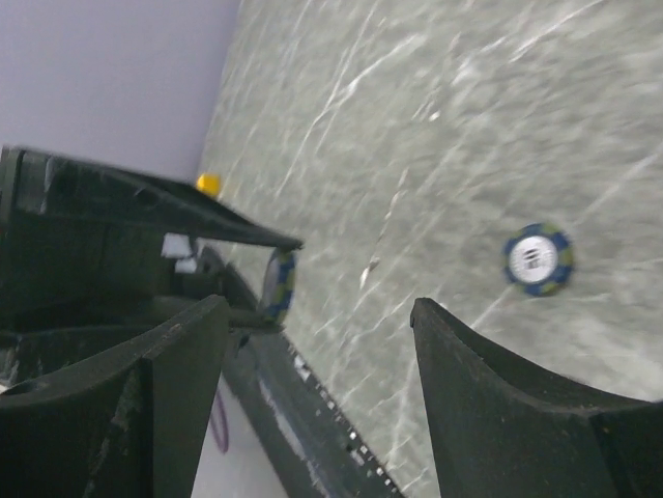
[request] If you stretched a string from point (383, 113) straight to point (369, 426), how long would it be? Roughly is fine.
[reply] Around 261 mm
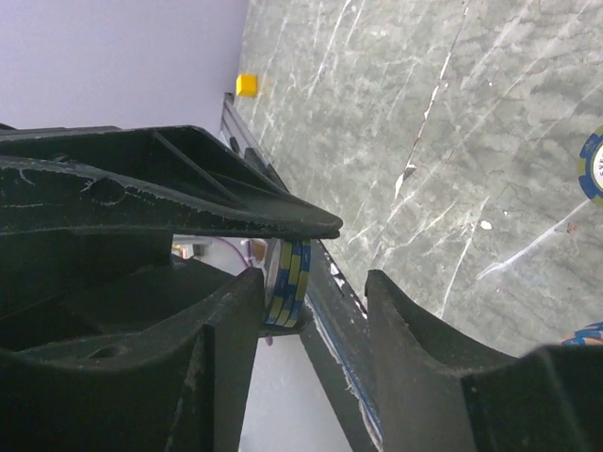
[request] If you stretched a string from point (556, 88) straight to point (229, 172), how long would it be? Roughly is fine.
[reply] Around 164 mm
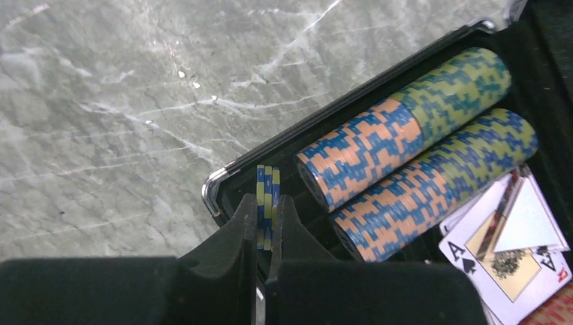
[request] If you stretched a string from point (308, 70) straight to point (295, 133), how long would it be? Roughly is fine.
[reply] Around 59 mm
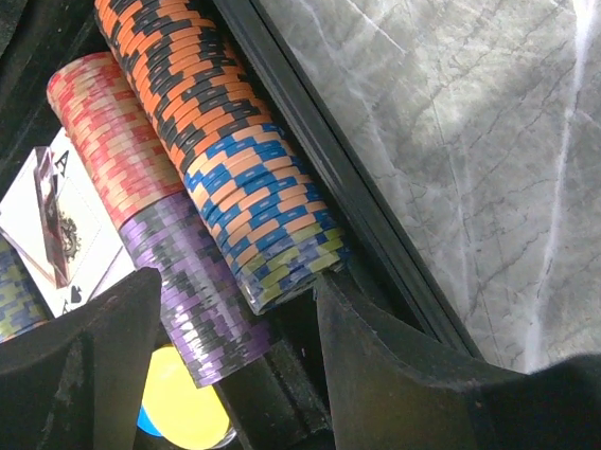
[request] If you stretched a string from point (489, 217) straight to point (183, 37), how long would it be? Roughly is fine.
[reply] Around 114 mm
